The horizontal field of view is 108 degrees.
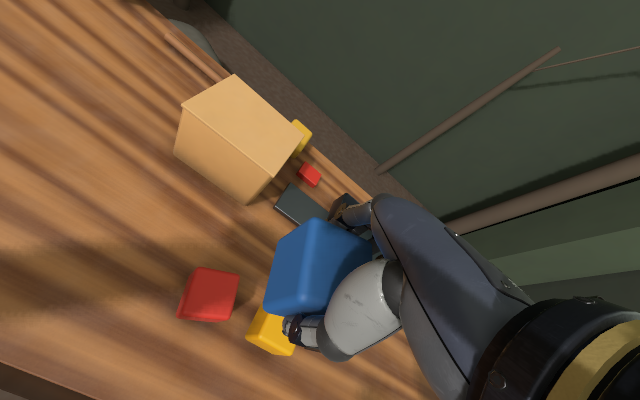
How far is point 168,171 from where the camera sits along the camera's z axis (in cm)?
39.1

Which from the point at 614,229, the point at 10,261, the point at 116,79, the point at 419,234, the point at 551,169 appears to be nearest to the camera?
the point at 419,234

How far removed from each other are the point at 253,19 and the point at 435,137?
1.989 meters

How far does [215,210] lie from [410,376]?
1.747ft

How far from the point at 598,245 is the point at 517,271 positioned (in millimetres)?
616

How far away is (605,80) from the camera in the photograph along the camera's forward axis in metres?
1.661

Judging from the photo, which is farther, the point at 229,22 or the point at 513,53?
the point at 229,22

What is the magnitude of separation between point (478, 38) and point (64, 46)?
7.525 ft

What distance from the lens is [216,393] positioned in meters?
0.306

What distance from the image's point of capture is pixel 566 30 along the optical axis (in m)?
1.560

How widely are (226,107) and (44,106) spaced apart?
0.816 ft

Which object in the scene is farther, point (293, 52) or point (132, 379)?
point (293, 52)

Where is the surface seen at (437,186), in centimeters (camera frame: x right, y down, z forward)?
(136.4, -15.7, 269.6)

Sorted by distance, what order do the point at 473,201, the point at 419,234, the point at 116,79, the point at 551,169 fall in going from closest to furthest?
the point at 419,234, the point at 116,79, the point at 551,169, the point at 473,201

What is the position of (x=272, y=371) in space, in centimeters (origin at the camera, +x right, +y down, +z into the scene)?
(-7.2, 26.2, 35.4)

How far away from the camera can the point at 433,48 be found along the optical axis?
185.0 centimetres

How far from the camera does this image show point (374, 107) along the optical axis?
2314 mm

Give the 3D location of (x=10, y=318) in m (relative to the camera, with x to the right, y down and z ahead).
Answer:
(-0.318, 0.122, 0.238)

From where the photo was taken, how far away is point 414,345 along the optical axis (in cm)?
7.4

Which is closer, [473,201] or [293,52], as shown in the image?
[293,52]

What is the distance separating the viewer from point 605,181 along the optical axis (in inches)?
65.91

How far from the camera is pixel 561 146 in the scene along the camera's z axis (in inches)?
79.72

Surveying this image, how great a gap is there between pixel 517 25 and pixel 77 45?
2.365 m
